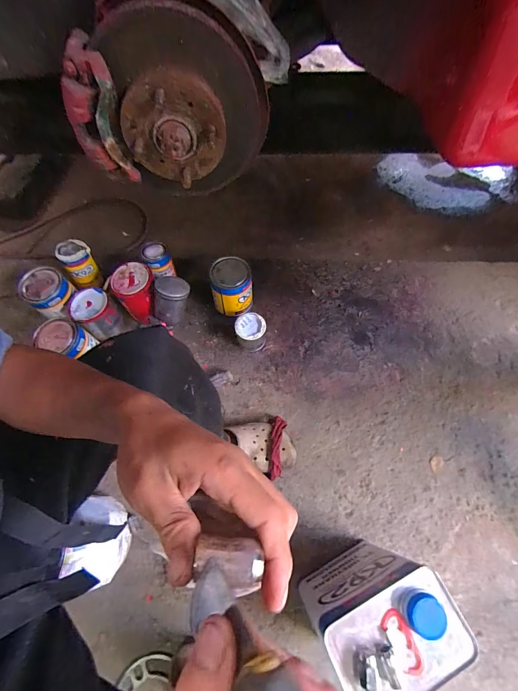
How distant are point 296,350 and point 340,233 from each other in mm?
680

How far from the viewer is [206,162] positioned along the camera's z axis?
1.530 feet

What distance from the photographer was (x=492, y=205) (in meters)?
1.348

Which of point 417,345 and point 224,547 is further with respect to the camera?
point 417,345

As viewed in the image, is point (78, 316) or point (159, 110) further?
point (78, 316)

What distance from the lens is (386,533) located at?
656 mm

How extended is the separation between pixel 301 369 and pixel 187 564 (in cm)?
69.8

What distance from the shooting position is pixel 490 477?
711mm

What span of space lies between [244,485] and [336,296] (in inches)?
33.22

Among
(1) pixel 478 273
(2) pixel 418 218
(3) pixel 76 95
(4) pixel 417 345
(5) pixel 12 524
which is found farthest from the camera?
(2) pixel 418 218

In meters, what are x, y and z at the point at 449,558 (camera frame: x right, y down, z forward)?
(0.384, 0.430, 0.644)

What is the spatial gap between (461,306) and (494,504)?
52.5 cm

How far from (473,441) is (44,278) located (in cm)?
110.9

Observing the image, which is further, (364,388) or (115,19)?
(364,388)

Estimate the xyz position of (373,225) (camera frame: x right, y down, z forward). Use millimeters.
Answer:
(468, -489, 1307)

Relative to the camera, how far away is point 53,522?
1.238ft

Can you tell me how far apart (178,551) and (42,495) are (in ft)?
1.032

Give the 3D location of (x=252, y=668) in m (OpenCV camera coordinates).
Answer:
(-0.002, 0.104, 0.103)

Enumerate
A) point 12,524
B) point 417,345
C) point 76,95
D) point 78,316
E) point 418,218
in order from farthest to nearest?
point 418,218 → point 417,345 → point 78,316 → point 76,95 → point 12,524

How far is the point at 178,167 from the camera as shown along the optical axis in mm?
478

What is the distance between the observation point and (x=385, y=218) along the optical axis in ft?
4.339

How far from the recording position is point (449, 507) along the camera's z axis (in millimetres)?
685

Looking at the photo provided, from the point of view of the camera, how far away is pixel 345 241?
128.2 cm
